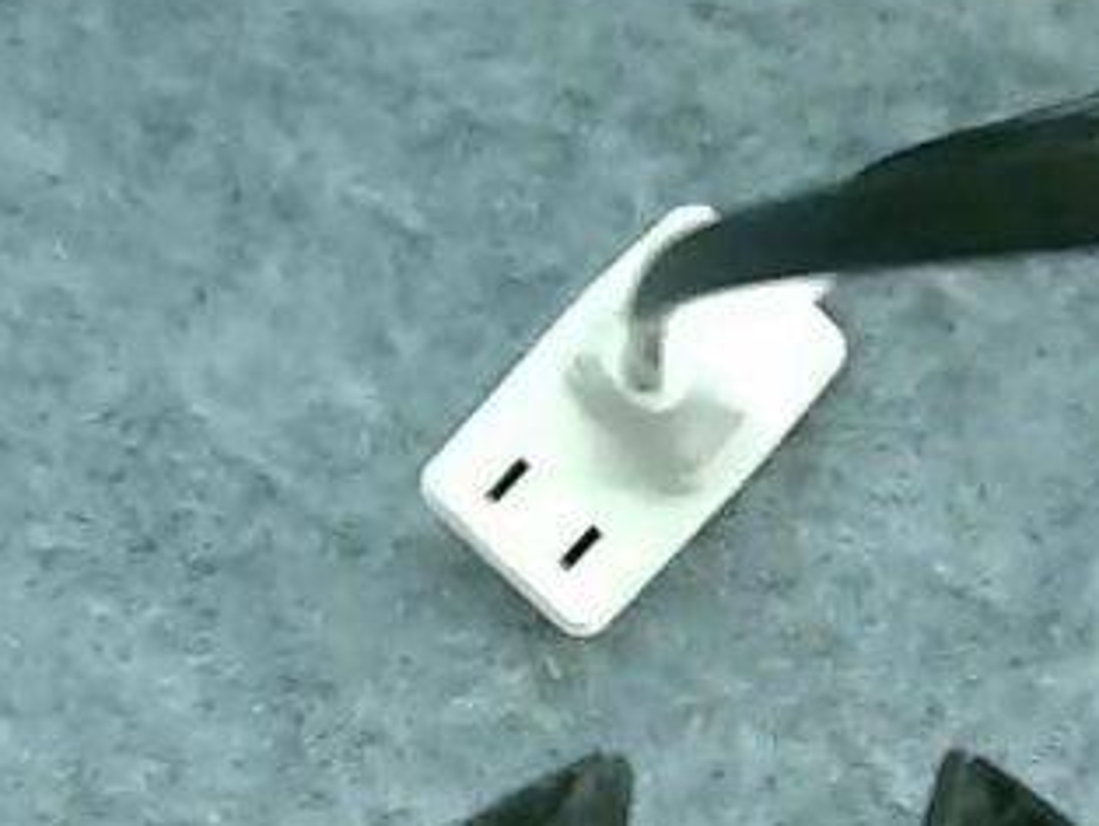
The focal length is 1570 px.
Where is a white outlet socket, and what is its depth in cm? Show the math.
Position in the image: (631, 418)
Opposite edges: (554, 327), (733, 494)
Apparent size = sqrt((733 - 554)**2 + (494 - 327)**2) = 245 px
Actual size ~ 2.9 cm
Depth = focal length * actual size / apparent size = 1570 * 2.9 / 245 = 18.6 cm
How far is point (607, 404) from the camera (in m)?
0.182
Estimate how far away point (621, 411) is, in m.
0.182
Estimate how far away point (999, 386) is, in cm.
20.0
